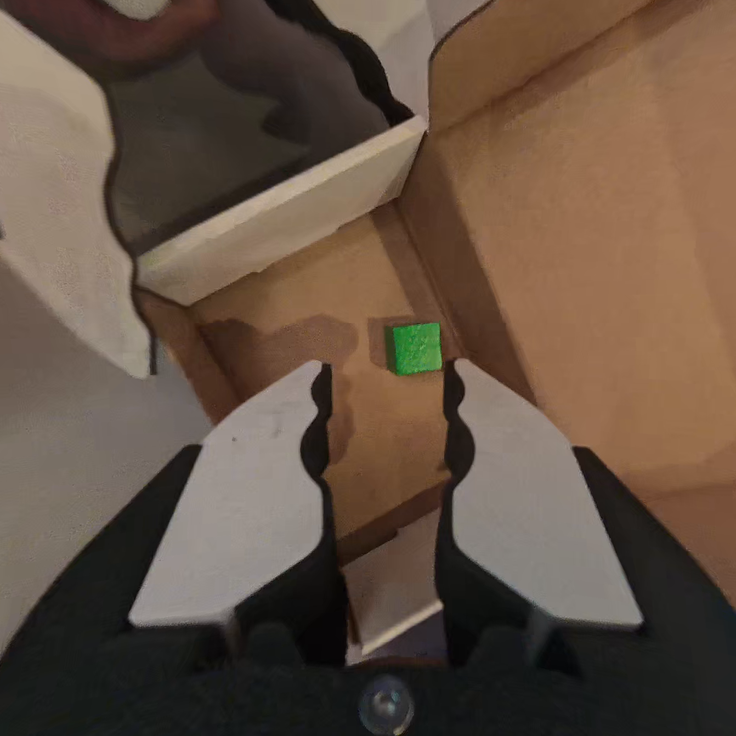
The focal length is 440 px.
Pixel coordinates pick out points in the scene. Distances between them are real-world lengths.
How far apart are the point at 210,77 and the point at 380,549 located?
0.21 metres

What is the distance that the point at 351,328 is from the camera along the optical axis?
201mm

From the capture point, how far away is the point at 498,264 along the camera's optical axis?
150mm

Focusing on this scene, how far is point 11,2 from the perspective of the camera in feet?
0.41

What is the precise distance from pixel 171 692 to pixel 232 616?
0.041ft

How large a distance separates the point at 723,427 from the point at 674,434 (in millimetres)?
14

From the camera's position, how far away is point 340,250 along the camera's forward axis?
196mm

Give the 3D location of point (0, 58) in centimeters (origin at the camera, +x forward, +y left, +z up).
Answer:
(9.1, 6.8, 5.7)

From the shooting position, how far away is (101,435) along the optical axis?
7.40 inches

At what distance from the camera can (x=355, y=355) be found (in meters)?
0.20

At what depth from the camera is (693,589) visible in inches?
2.38

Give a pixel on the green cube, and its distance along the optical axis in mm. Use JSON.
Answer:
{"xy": [415, 349], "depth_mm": 185}

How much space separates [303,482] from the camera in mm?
82

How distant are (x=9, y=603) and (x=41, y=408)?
0.283 ft

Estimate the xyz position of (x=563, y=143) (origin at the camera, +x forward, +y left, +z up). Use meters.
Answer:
(0.131, -0.058, 0.064)
